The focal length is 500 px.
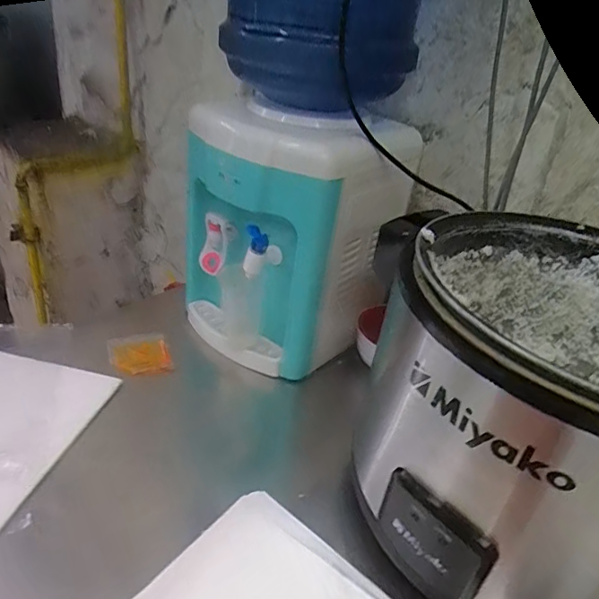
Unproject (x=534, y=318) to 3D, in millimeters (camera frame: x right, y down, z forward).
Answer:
(315, 26, 668)

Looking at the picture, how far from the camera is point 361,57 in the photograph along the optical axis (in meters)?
0.629

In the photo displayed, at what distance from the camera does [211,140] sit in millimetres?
757

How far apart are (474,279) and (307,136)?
0.308 m

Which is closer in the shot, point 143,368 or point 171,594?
point 171,594

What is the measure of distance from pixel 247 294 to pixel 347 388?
259 millimetres

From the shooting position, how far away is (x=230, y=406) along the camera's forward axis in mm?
766

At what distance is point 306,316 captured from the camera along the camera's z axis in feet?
2.469

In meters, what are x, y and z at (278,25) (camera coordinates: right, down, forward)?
(-0.027, -0.348, 0.635)

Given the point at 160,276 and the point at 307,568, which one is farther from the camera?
the point at 160,276

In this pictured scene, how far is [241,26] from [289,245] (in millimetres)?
294

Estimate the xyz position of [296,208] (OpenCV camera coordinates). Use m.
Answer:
(-0.004, -0.119, 0.652)

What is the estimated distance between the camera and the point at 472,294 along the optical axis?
65.2 cm

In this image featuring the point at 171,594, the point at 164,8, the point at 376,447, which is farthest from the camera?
the point at 164,8

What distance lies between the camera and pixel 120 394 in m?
0.702

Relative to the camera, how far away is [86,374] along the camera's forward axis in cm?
71.8

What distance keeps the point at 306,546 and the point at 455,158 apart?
584 mm

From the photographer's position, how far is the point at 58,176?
1.269 metres

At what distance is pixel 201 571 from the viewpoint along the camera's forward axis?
503 millimetres

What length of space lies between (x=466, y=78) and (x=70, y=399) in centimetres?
72.5

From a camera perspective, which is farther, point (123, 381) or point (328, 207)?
point (123, 381)

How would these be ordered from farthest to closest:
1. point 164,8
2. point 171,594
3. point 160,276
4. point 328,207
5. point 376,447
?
point 160,276 > point 164,8 > point 328,207 > point 376,447 > point 171,594

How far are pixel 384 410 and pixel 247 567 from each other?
0.706ft
